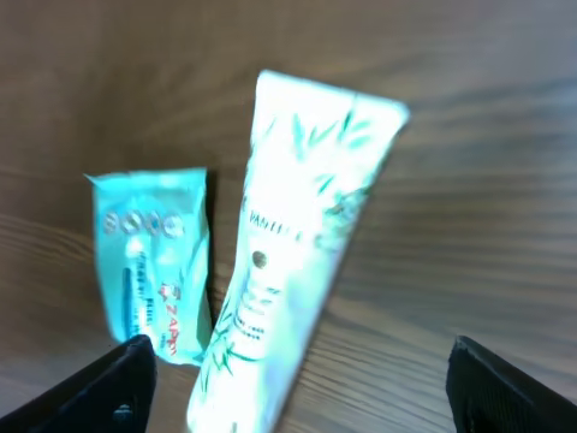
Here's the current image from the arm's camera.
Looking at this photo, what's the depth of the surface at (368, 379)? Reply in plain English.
The z-distance from the camera to the surface at (368, 379) is 20.2 centimetres.
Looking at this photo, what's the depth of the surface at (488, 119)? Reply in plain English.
The z-distance from the camera to the surface at (488, 119) is 16.1 centimetres.
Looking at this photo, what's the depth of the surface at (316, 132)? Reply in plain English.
The z-distance from the camera to the surface at (316, 132) is 17.6 centimetres.
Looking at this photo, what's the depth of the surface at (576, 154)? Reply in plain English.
The z-distance from the camera to the surface at (576, 154) is 14.8 centimetres.
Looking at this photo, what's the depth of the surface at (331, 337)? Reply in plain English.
The z-distance from the camera to the surface at (331, 337) is 21.0 centimetres.
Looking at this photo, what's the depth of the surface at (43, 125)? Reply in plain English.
The z-distance from the camera to the surface at (43, 125) is 31.0 centimetres.
